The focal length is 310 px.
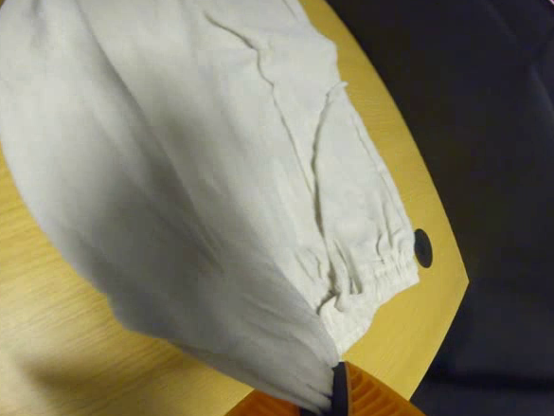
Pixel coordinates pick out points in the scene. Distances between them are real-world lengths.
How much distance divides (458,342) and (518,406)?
18.4 cm

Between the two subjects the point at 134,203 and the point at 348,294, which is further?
the point at 348,294

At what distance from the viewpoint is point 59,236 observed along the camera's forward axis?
0.431ft

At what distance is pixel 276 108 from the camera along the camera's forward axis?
0.801 ft

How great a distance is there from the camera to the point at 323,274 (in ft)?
0.728

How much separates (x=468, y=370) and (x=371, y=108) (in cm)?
51.0

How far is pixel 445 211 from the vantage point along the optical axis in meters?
0.435

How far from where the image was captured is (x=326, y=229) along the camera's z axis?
0.776ft

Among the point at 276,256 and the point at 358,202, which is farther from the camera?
the point at 358,202

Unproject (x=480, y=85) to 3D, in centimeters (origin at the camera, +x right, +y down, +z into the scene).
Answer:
(25.1, -18.8, 29.7)

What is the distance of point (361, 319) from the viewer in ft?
0.769

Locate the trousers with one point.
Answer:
(167,149)

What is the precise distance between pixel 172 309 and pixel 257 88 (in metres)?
0.198

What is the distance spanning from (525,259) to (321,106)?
1.252 ft

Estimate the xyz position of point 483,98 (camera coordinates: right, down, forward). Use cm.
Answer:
(25.7, -17.0, 30.2)

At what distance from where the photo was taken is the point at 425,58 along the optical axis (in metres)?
0.339

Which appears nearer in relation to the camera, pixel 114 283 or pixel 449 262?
pixel 114 283

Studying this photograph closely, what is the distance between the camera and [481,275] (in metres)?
0.412
